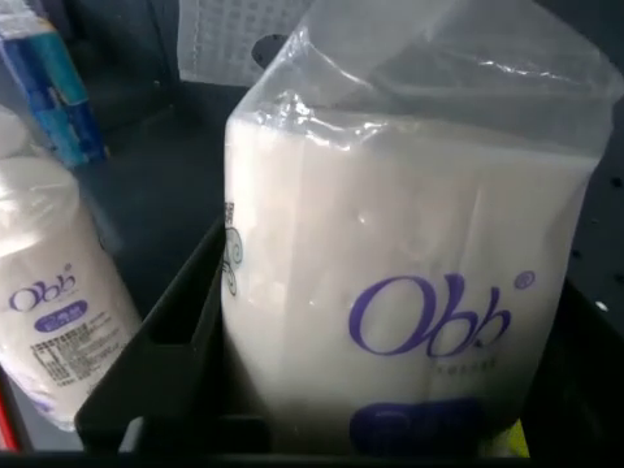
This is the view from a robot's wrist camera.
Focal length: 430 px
Q1. does the spot at pixel [39, 239] exceed 31 centimeters in distance from the camera
A) Yes
B) No
A1. B) No

Q2. does the spot at pixel [105, 259] exceed 49 centimeters in distance from the camera
A) Yes
B) No
A2. B) No

Q3. does the spot at pixel [189, 203] exceed 20 centimeters in distance from the camera
A) No
B) Yes
A3. B) Yes

Q4. does the spot at pixel [39, 232] exceed 40 centimeters in distance from the camera
A) Yes
B) No
A4. B) No

Q5. does the spot at pixel [78, 38] exceed 30 centimeters in distance from the camera
A) Yes
B) No
A5. A) Yes

Q6. does the spot at pixel [14, 321] exceed 11 centimeters in distance from the camera
A) Yes
B) No
A6. A) Yes

Q7. What's the camera depth reading for the spot at pixel [193, 98]?
A) 87.5 centimeters
B) 33.3 centimeters
C) 20.6 centimeters
D) 54.0 centimeters
A7. D) 54.0 centimeters

Q8. How far is it from the spot at pixel [39, 232] over to the spot at pixel [105, 259]?
A) 49.9 centimeters
B) 22.9 centimeters
C) 4.8 centimeters
D) 10.5 centimeters
A8. C) 4.8 centimeters

